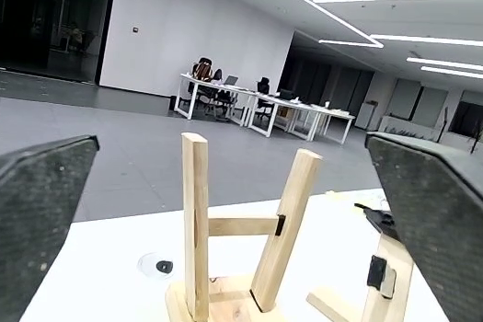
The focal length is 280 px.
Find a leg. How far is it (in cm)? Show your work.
Location: (278, 248)
Edge pixels: (259, 306), (309, 151)
Size in pixels = √((309 − 259)² + (306 − 151)²) = 163 px
Real size ≈ 22.1 cm
Depth = focal length × real size / size in pixels = 280 × 22.1 / 163 = 38.0 cm
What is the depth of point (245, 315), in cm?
35.8
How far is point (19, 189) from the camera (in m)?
0.071
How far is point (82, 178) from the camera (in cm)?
9.5
